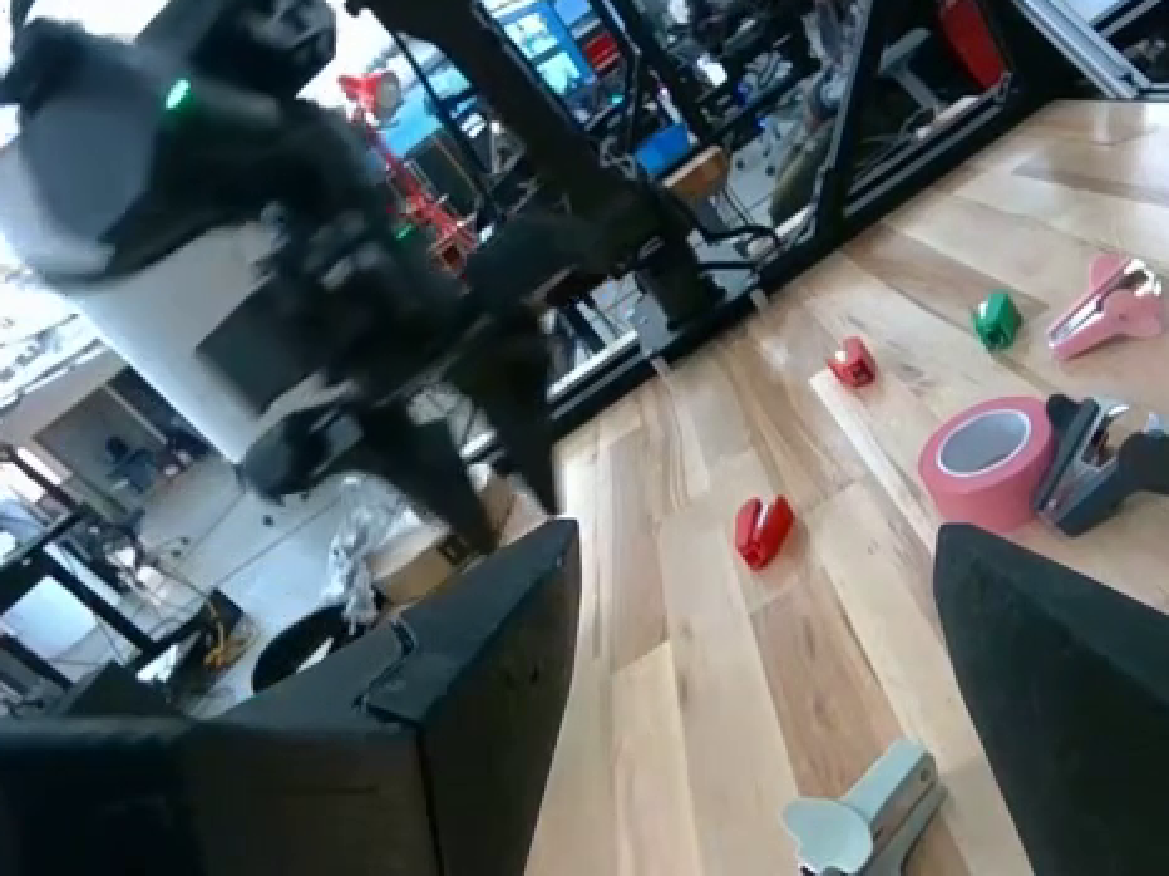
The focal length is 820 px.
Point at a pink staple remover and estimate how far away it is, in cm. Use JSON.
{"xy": [1115, 312], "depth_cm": 38.1}
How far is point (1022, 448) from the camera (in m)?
0.33
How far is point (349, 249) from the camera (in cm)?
32.3
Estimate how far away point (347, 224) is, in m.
0.33
